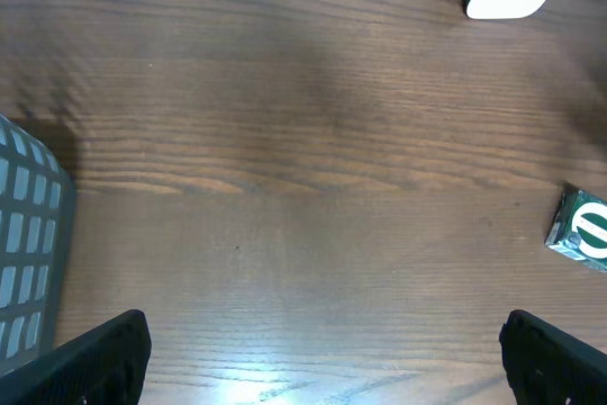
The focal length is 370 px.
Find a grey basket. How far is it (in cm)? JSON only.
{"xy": [16, 185], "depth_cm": 24.8}
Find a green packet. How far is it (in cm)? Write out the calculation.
Position in the image: (587, 236)
Endpoints: (579, 260), (600, 199)
Size in pixels = sqrt((600 - 579)^2 + (260 - 199)^2) = 65 px
True size ≈ 6.7 cm
Distance = focal length * true size / size in pixels = 370 * 6.7 / 65 = 38.1 cm
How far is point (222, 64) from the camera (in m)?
0.39
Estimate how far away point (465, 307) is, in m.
0.37
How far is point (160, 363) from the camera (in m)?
0.34
